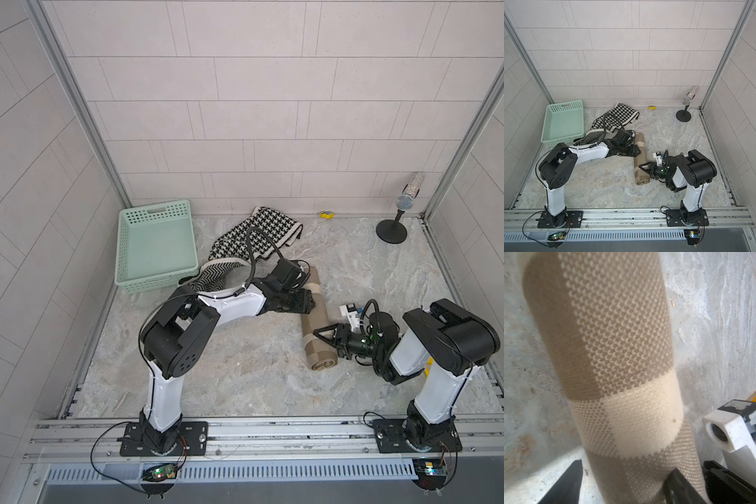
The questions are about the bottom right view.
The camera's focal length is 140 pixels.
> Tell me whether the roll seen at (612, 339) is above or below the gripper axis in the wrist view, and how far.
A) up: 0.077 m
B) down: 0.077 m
A
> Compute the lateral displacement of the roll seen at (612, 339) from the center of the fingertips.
left: 0.005 m
